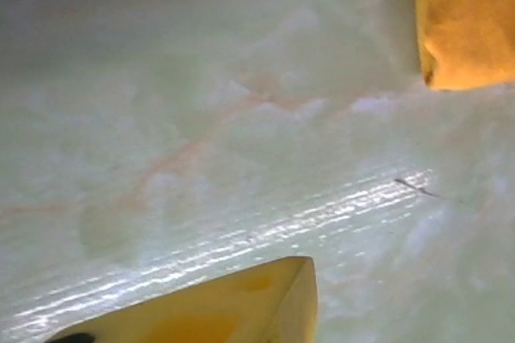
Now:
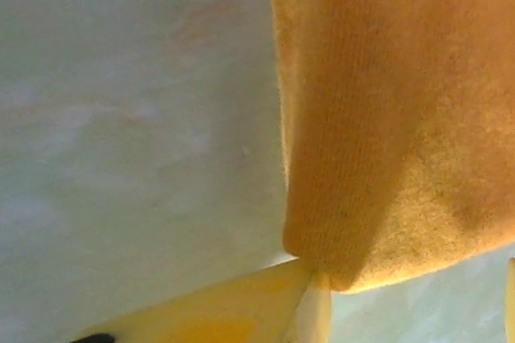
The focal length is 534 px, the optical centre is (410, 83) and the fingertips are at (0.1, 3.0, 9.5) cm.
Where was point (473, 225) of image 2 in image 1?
out of view
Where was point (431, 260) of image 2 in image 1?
[496, 67]
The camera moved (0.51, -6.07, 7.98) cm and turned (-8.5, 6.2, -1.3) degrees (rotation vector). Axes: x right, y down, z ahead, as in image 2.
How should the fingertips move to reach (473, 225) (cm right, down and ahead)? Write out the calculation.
Match in image 1: out of view, so can't triangulate
Depth ~ 9.5 cm
Right of the camera = (x - centre x) * depth / focal length = (473 - 410) * 9.5 / 534 = 1.1 cm
Down from the camera = (y - centre y) * depth / focal length = (225 - 83) * 9.5 / 534 = 2.5 cm
From the fingertips = (right, down, depth) - fingertips = (1.1, 2.5, 9.5) - (0.1, 3.0, 9.5) = (1.0, -0.5, 0.0) cm
Between the fingers? yes
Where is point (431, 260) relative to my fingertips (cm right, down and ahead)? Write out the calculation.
Match in image 1: (496, 67)
Lens distortion: small
With the camera's turn undone = (496, 67) rotated by (8.5, -6.2, 1.3) degrees = (440, -11)
Disparity in y = -11 - 260 = -271 px
Pixels from centre = -11 - 83 = -94 px
Depth = (focal length * move down - pixels from centre * move ahead) / disparity = (534 * (-6.07) - (-94) * 7.98) / (-271) = (-3241.38 - (-750.12)) / (-271) = -2491.26 / (-271) = 9.2 cm
Right of the camera = (x - centre x) * depth / focal length = (431 - 410) * 9.2 / 534 = 0.4 cm
Down from the camera = (y - centre y) * depth / focal length = (260 - 83) * 9.2 / 534 = 3.0 cm
From the fingertips = (right, down, depth) - fingertips = (0.4, 3.0, 9.2) - (0.1, 3.0, 9.5) = (0.3, 0.0, -0.3) cm
Between the fingers? yes
